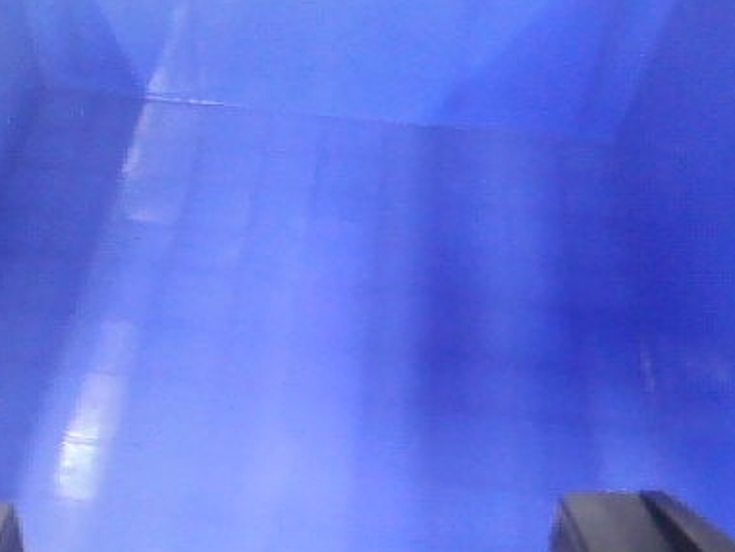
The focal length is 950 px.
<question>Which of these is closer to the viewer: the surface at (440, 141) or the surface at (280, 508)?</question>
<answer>The surface at (280, 508).</answer>
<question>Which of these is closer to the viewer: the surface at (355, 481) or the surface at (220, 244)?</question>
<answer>The surface at (355, 481).</answer>
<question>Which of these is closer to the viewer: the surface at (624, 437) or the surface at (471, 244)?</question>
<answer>The surface at (624, 437).</answer>
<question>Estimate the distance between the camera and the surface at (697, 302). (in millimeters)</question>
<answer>392 mm.</answer>
